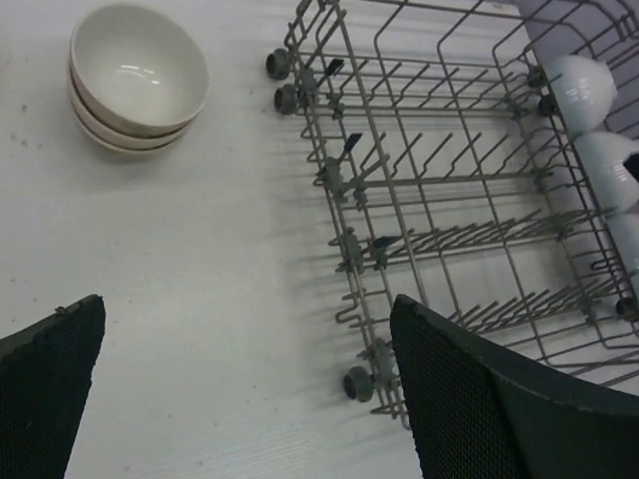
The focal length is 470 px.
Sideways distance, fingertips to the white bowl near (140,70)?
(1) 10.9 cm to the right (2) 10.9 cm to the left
2
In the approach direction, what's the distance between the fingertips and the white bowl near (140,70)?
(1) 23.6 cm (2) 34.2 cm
2
